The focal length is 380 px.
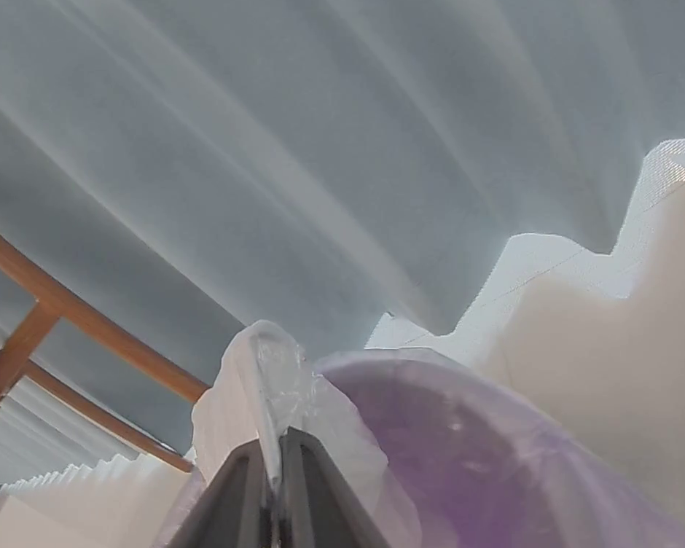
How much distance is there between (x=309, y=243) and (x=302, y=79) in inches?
7.87

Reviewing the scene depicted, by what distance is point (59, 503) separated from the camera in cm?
95.3

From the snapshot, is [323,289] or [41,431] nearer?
[323,289]

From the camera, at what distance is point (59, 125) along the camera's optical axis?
12.17 inches

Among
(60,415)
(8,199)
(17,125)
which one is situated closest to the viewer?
(17,125)

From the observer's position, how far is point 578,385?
32.8cm

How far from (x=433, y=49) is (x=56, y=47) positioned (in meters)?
0.38

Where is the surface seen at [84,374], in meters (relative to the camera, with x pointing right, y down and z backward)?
(-0.427, 0.177, -0.534)

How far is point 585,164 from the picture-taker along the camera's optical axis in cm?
32.4

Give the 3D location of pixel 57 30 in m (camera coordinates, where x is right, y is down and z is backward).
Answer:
(-0.294, -0.260, -0.282)

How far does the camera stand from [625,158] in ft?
1.16

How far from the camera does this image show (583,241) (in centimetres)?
37.6

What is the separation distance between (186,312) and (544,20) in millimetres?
498

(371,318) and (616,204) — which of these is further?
(371,318)

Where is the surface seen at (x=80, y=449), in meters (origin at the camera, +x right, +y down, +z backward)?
(-0.705, 0.504, -0.840)

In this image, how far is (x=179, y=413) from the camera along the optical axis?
61.4 cm

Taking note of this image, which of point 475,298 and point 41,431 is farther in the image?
point 41,431

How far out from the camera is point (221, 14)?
26.6cm

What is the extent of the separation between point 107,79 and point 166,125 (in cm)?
8.3

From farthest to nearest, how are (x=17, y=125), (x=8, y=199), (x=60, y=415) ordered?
(x=60, y=415) → (x=8, y=199) → (x=17, y=125)

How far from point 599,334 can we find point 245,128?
38.9cm

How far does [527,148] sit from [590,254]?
6.42 inches

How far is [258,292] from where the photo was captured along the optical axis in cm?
43.9
